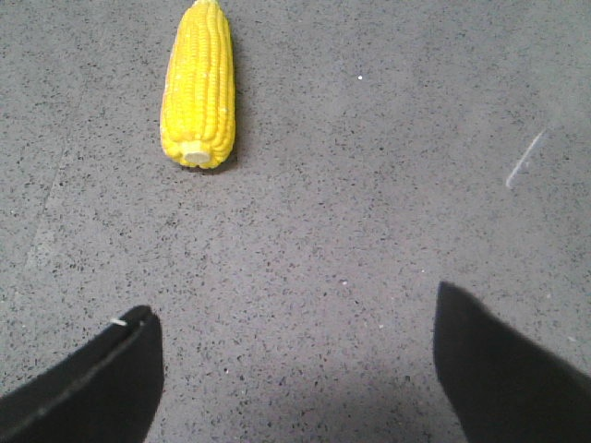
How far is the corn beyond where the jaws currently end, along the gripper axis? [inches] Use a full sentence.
Along where the gripper points, the separation between its tips and the corn is 9.0 in.
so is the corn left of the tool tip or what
yep
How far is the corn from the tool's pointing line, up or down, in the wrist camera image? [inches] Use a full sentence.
According to the wrist camera, the corn sits relative to the claw's center line at 1.6 in up.
